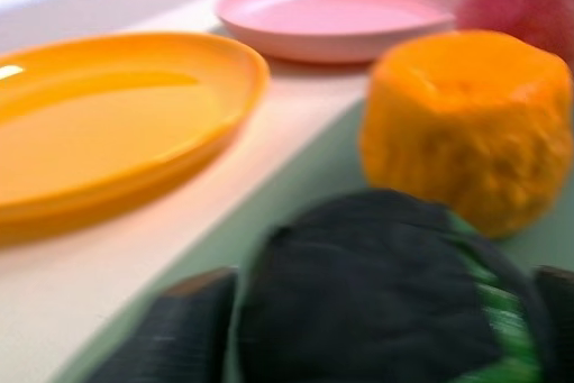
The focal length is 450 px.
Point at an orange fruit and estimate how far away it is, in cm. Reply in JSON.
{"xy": [466, 129], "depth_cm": 11.6}
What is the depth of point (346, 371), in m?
0.07
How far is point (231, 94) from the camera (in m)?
0.26
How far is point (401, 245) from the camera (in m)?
0.08
